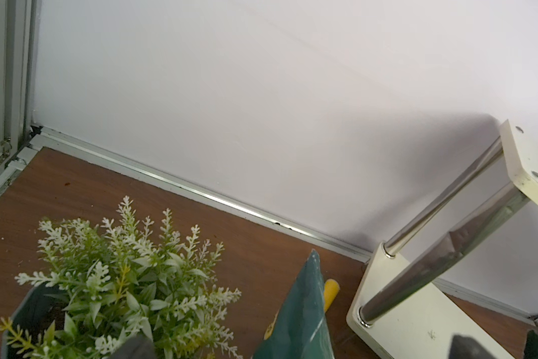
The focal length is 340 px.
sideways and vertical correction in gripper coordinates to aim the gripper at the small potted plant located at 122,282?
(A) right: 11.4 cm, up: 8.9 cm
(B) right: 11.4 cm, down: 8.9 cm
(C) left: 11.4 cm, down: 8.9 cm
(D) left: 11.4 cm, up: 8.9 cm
(C) left: 11.4 cm, down: 8.9 cm
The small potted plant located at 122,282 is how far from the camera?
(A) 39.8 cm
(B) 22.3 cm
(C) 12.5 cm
(B) 22.3 cm
